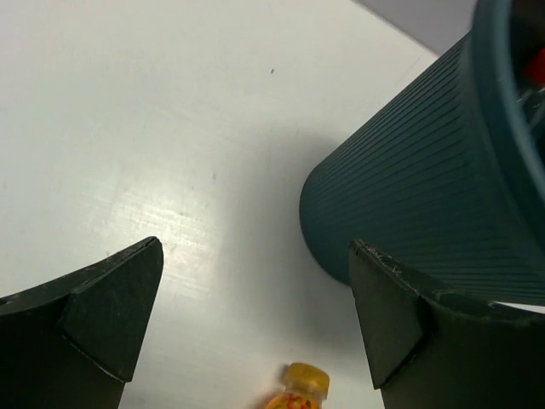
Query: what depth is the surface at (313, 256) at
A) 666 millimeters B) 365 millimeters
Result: B) 365 millimeters
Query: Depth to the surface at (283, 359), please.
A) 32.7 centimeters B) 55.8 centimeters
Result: A) 32.7 centimeters
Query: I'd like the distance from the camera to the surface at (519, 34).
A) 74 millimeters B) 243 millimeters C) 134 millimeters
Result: B) 243 millimeters
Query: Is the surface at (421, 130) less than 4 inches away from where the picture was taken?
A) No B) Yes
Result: A) No
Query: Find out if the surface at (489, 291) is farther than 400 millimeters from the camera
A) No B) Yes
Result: A) No
